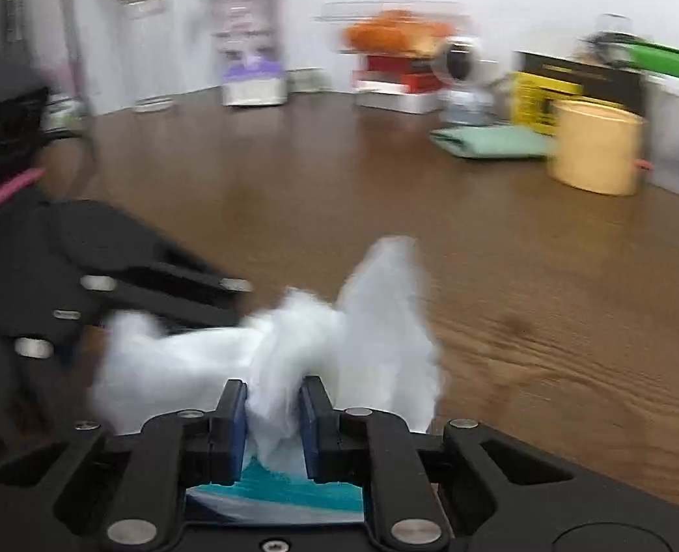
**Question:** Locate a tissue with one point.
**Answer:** x=314, y=341

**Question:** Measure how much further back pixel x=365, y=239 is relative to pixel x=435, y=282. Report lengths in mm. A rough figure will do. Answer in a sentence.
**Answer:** It's 49 mm farther away.

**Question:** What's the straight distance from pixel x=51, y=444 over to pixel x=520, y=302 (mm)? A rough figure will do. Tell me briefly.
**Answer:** 250 mm

